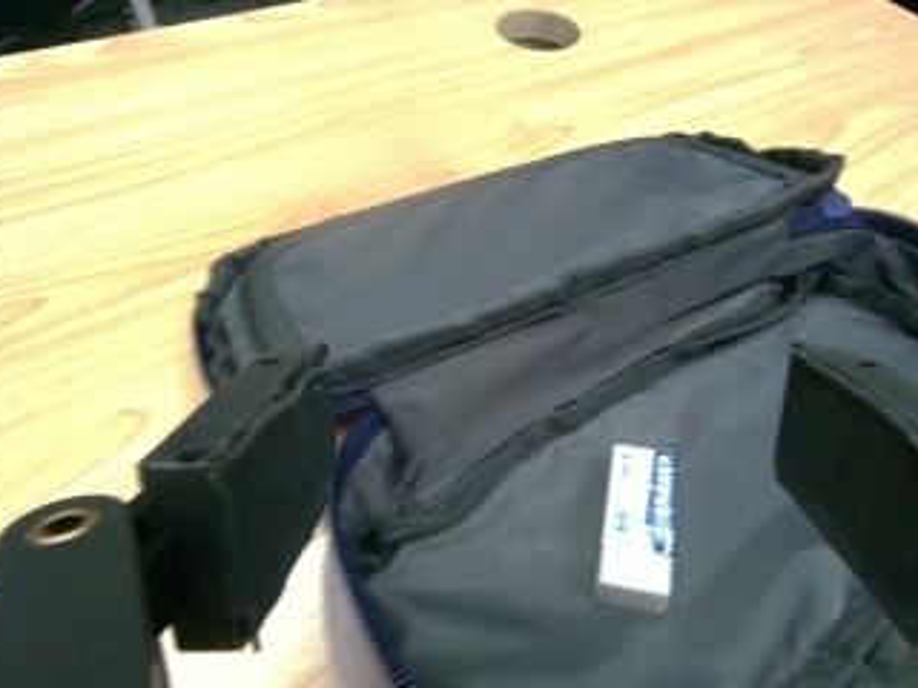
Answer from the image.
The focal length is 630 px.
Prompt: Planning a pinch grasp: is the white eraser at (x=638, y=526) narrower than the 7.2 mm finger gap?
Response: no

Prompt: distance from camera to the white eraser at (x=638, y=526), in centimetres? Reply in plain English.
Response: In camera coordinates, the white eraser at (x=638, y=526) has a depth of 16.0 cm.

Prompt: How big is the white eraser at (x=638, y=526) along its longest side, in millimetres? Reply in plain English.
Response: The actual length of the white eraser at (x=638, y=526) is close to 43 mm.

